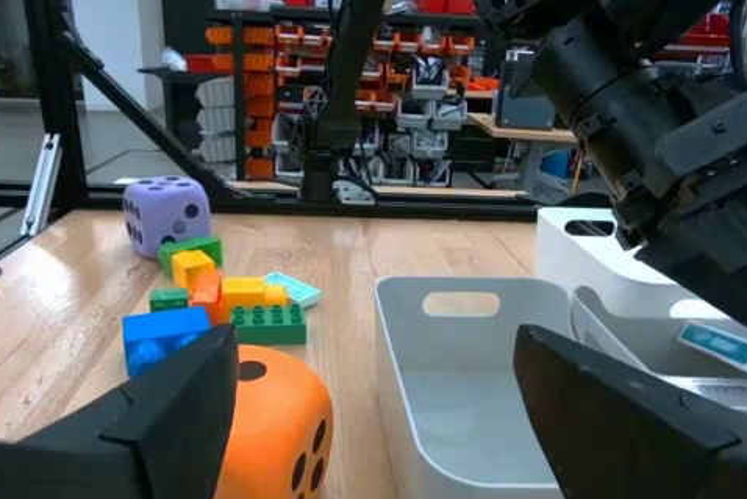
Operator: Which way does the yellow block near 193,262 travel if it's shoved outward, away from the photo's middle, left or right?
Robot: left
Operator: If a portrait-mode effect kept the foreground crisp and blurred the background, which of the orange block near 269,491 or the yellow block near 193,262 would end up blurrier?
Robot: the yellow block
